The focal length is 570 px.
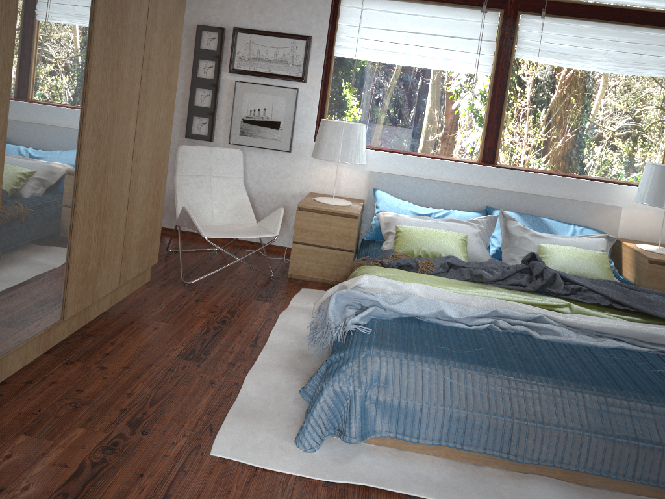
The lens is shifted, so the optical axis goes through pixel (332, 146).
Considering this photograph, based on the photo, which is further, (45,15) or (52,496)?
(45,15)

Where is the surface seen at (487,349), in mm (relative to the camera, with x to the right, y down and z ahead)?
(639, 835, 2336)

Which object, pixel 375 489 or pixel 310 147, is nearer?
pixel 375 489

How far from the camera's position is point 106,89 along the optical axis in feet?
7.65

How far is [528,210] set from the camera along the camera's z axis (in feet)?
13.9

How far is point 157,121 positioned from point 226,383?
1304 millimetres

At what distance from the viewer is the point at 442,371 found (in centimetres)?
212

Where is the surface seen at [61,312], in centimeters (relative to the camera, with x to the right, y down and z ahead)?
(-107, 66, 225)

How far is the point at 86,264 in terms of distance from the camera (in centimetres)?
236

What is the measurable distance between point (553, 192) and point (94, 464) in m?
3.51

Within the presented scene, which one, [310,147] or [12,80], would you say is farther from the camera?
[310,147]

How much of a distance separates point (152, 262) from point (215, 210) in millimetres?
964

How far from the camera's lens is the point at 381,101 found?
450cm

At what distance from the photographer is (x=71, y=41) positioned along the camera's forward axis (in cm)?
206

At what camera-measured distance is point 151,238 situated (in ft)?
9.85

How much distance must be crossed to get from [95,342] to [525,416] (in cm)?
186

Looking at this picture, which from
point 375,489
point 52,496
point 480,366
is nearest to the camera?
point 52,496

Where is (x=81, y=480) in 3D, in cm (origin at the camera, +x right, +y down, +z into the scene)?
(-76, 100, 171)

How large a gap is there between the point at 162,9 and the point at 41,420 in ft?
5.92

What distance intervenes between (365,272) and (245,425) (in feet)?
3.46

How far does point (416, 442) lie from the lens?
6.56ft

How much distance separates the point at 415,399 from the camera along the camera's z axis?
202cm

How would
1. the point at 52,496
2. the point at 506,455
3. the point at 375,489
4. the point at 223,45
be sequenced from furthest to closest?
the point at 223,45 → the point at 506,455 → the point at 375,489 → the point at 52,496
